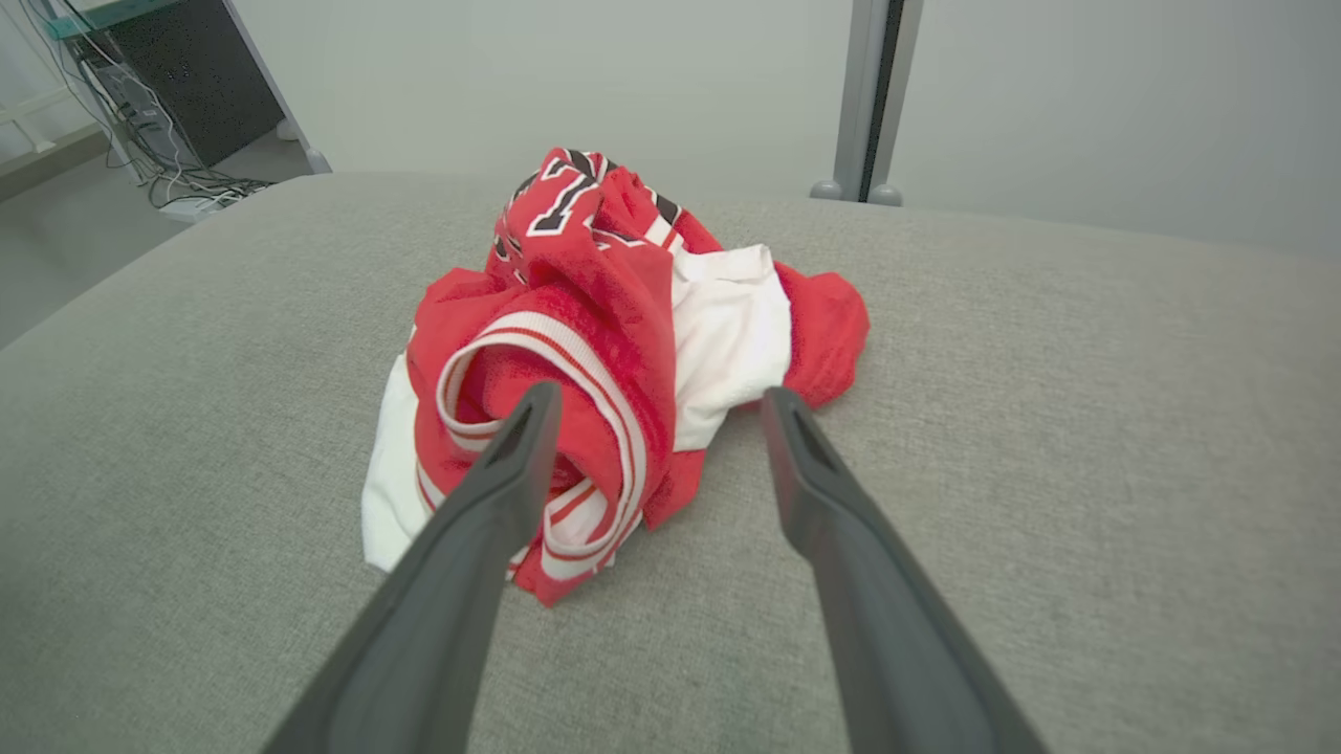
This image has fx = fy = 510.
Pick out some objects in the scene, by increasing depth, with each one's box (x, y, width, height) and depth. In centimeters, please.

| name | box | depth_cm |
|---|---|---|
| red and white jersey | [362, 149, 507, 456] | 15.5 |
| white power strip | [160, 198, 65, 26] | 147.7 |
| black computer case | [84, 0, 200, 167] | 164.2 |

